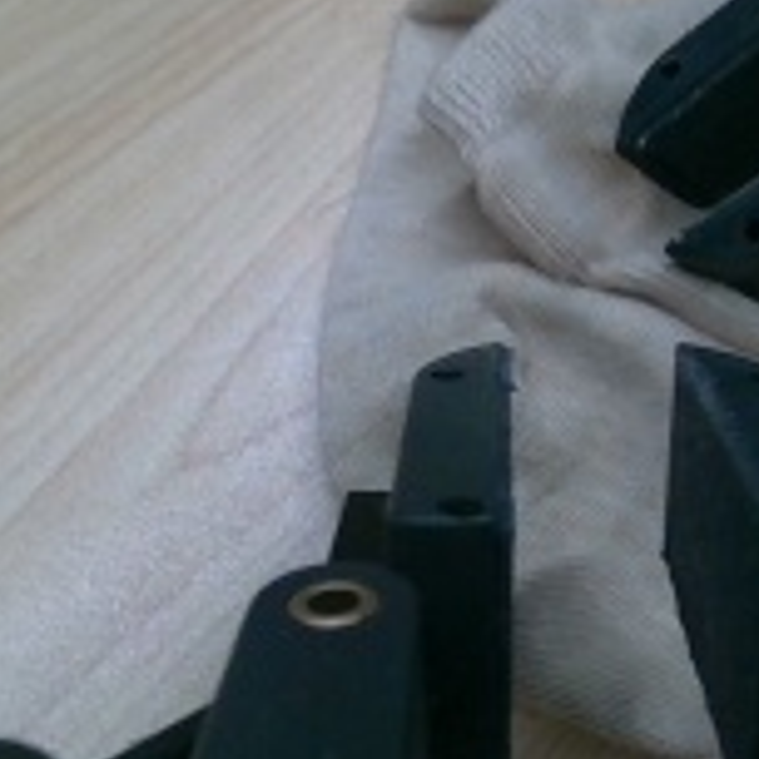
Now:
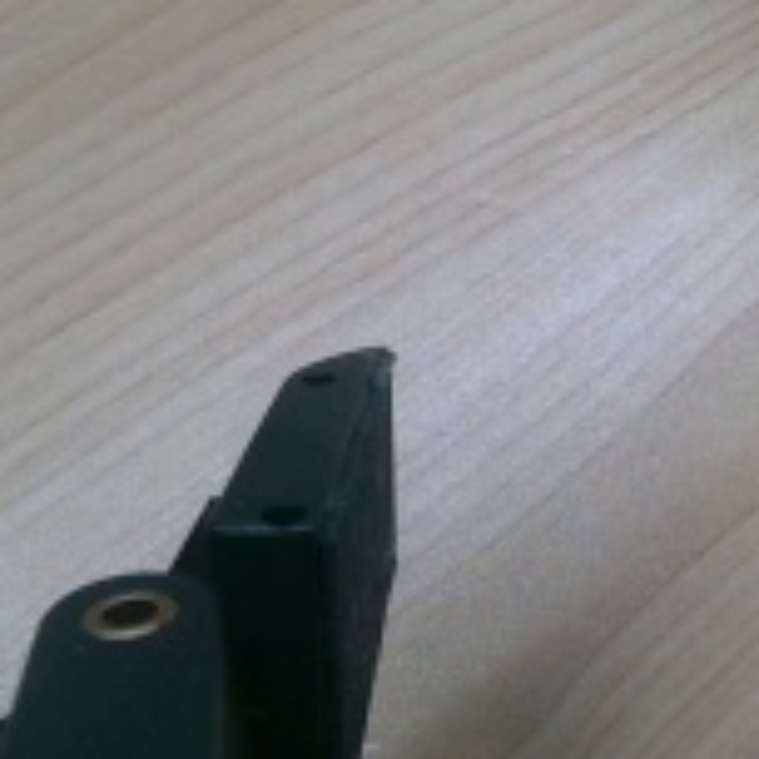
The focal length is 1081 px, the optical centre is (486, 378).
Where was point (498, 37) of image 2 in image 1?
out of view
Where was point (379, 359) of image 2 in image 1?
on the gripper
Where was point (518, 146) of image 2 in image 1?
out of view
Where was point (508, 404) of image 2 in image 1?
out of view
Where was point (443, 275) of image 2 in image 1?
out of view
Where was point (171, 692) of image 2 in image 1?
on the gripper
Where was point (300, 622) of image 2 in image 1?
on the gripper
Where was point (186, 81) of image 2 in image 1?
out of view
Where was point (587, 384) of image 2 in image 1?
out of view
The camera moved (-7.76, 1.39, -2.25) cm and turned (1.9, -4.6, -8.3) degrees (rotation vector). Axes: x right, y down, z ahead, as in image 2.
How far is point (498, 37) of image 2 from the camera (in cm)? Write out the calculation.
Match in image 1: out of view, so can't triangulate
Estimated depth: about 19.2 cm
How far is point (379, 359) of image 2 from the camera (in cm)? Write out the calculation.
Match in image 1: it moves with the camera, so can't triangulate
Estimated depth: about 10.2 cm
